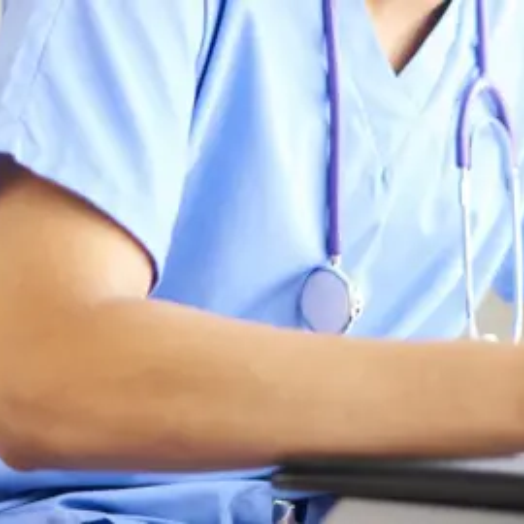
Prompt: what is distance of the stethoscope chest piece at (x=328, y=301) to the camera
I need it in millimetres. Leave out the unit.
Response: 1357

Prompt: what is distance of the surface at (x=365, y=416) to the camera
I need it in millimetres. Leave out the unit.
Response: 1047

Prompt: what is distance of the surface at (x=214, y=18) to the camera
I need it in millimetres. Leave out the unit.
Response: 1317

